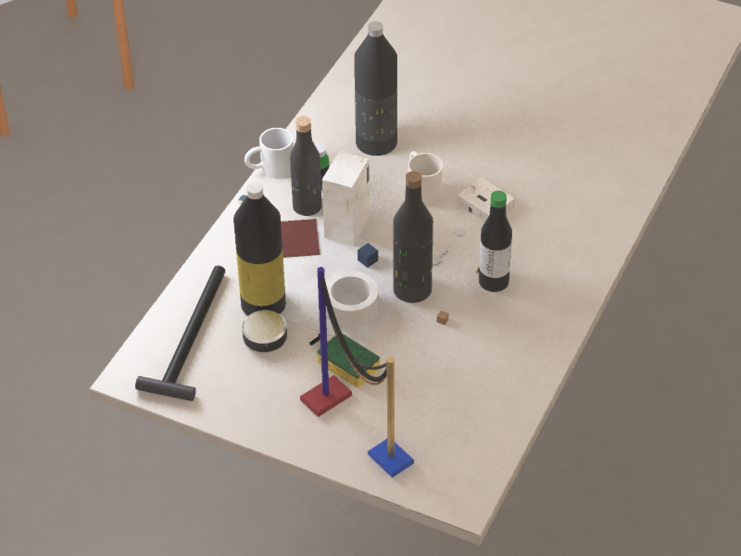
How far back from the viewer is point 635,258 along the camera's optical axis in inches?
185.51

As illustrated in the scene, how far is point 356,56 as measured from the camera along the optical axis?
3.720 meters

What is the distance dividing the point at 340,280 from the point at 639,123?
80.7cm

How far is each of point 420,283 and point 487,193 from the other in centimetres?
31.3

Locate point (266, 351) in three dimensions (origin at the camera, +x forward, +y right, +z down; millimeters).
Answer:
(3483, -198, 140)

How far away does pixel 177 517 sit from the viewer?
163.80 inches

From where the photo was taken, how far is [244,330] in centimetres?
348.4

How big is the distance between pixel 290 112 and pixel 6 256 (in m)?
0.905

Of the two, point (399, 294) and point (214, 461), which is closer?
point (399, 294)

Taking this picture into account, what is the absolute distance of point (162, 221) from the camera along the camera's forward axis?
4820 millimetres

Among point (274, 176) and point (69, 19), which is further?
point (69, 19)

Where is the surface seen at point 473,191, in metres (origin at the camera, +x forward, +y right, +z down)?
(3.753, 0.211, -0.177)

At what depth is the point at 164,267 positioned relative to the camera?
470.5 cm

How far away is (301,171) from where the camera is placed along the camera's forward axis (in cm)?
365.7

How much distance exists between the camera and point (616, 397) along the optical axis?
439.3cm

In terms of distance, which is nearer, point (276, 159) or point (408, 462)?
point (408, 462)

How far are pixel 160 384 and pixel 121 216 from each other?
59.05 inches
